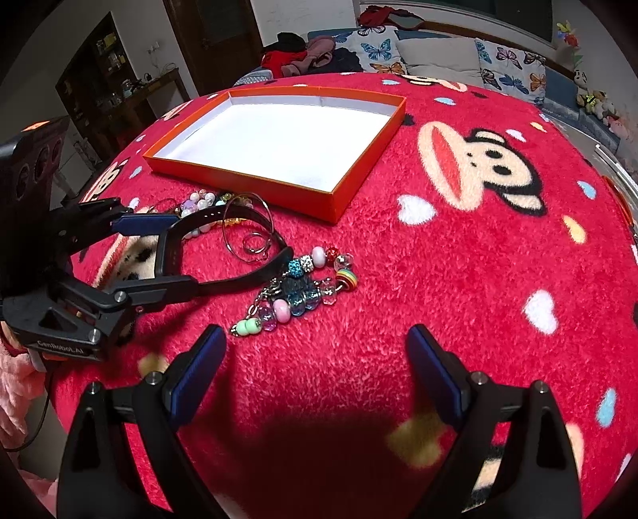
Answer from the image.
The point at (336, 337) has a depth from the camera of 5.0 in.
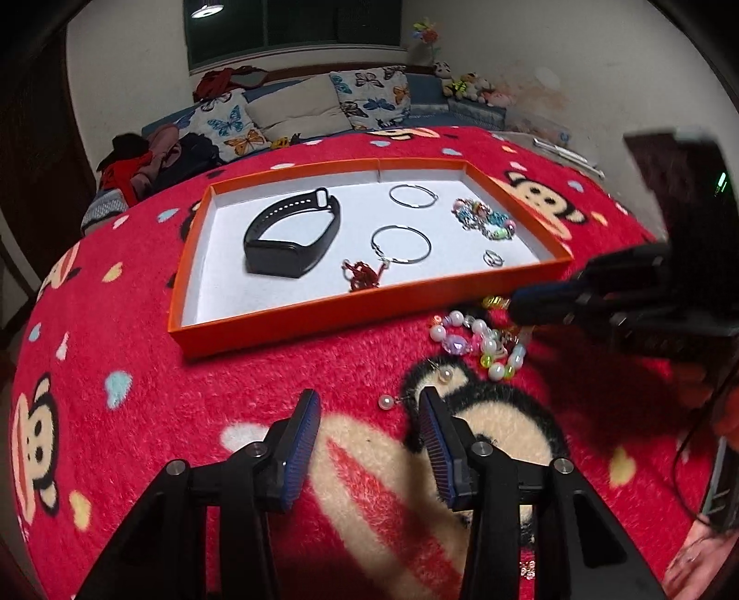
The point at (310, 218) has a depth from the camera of 9.7 in.
